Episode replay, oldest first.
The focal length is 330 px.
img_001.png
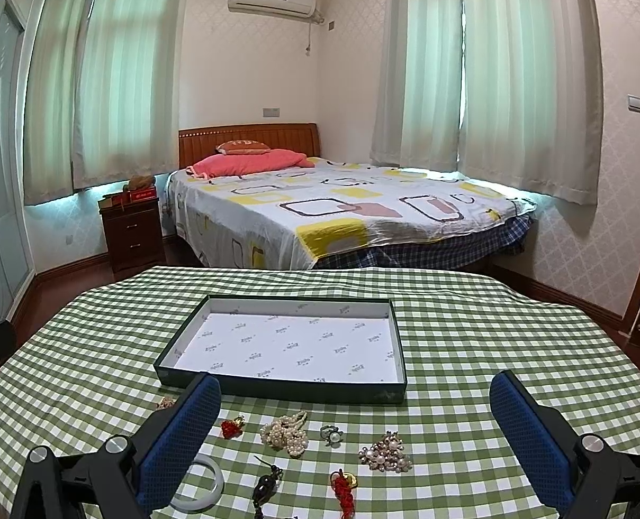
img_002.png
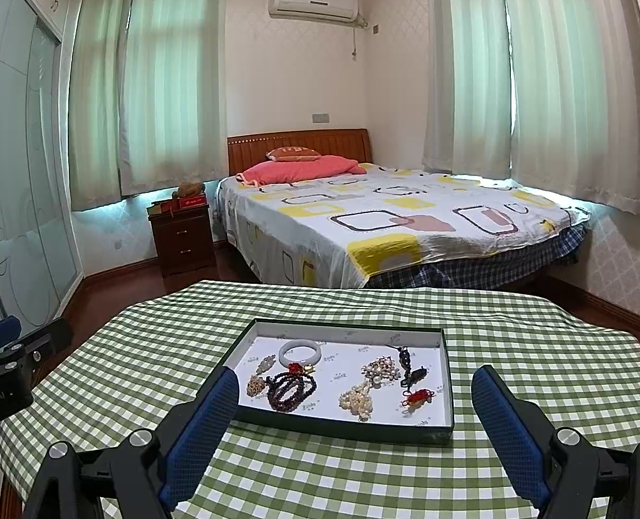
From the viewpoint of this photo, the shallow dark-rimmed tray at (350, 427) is 33.9 cm away.
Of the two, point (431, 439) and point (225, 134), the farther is point (225, 134).
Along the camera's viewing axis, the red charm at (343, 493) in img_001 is 24.5 cm out.
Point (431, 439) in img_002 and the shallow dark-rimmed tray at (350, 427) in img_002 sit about 9.8 cm from each other.
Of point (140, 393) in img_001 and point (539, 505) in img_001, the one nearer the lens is point (539, 505) in img_001.
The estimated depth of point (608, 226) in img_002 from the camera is 120.7 cm.
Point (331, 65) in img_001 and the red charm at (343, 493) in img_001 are 324.7 cm apart.
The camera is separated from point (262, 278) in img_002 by 159.5 cm.
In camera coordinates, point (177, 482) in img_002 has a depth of 6.3 cm.
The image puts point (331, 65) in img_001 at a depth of 273.8 cm.
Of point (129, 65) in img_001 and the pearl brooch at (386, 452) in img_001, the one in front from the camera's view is the pearl brooch at (386, 452) in img_001.
